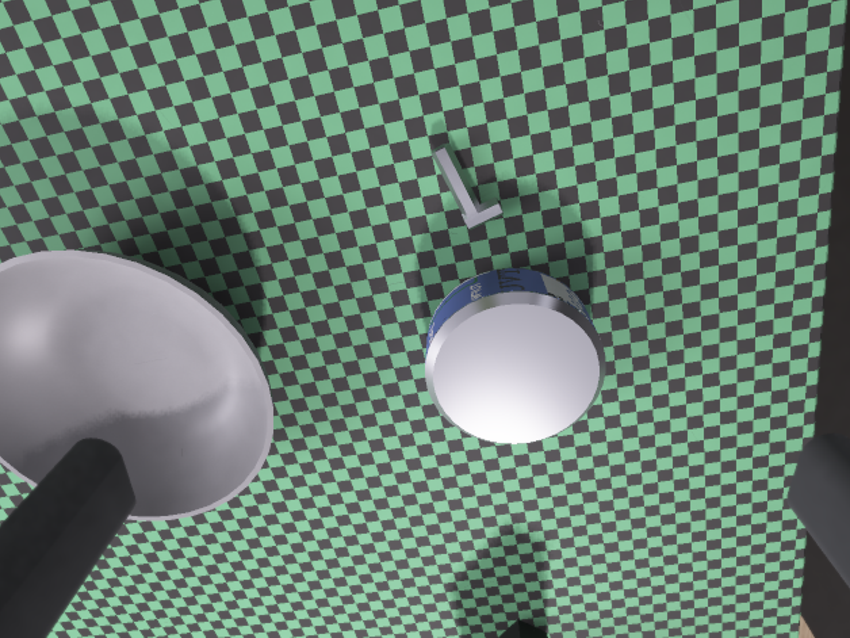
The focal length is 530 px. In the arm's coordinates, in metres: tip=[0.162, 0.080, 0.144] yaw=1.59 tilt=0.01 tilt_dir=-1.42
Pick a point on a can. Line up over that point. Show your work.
Can: pixel (513, 356)
Spot straight below the gripper: (454, 187)
Error right in the picture ≈ 0.026 m
Error up in the picture ≈ -0.072 m
Picture right, in the arm's axes = (cos(yaw), sin(yaw)) = (cos(1.59), sin(1.59)) = (-0.019, 1.000)
Picture up, in the arm's axes = (-sin(yaw), cos(yaw)) = (-1.000, -0.019)
Move = error right · picture right + error up · picture up = 0.026 · (-0.019, 1.000) + (-0.072) · (-1.000, -0.019) = (0.072, 0.027) m
Goal = tip + move = (0.162, 0.080) + (0.072, 0.027) = (0.234, 0.107) m
Length of the move = √(0.072² + 0.027²) = 0.077 m
Lined up already (within 0.02 m)? 0.077 ≥ 0.02, so no
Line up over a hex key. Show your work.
Hex key: pixel (464, 190)
Spot straight below the gripper: (454, 187)
Error right in the picture ≈ 0.005 m
Error up in the picture ≈ -0.001 m
Picture right, in the arm's axes = (cos(yaw), sin(yaw)) = (cos(1.59), sin(1.59)) = (-0.019, 1.000)
Picture up, in the arm's axes = (-sin(yaw), cos(yaw)) = (-1.000, -0.019)
Move = error right · picture right + error up · picture up = 0.005 · (-0.019, 1.000) + (-0.001) · (-1.000, -0.019) = (0.001, 0.005) m
Goal = tip + move = (0.162, 0.080) + (0.001, 0.005) = (0.163, 0.085) m
Length of the move = √(0.001² + 0.005²) = 0.005 m
Lined up already (within 0.02 m)? 0.005 < 0.02, so yes
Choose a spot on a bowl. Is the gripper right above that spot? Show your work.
Bowl: pixel (111, 375)
Spot straight below the gripper: (454, 187)
Error right in the picture ≈ -0.188 m
Error up in the picture ≈ -0.101 m
Picture right, in the arm's axes = (cos(yaw), sin(yaw)) = (cos(1.59), sin(1.59)) = (-0.019, 1.000)
Picture up, in the arm's axes = (-sin(yaw), cos(yaw)) = (-1.000, -0.019)
Move = error right · picture right + error up · picture up = -0.188 · (-0.019, 1.000) + (-0.101) · (-1.000, -0.019) = (0.105, -0.186) m
Goal = tip + move = (0.162, 0.080) + (0.105, -0.186) = (0.267, -0.106) m
Length of the move = √(0.105² + (-0.186)²) = 0.214 m
Lined up (within 0.02 m)? 0.214 ≥ 0.02, so no
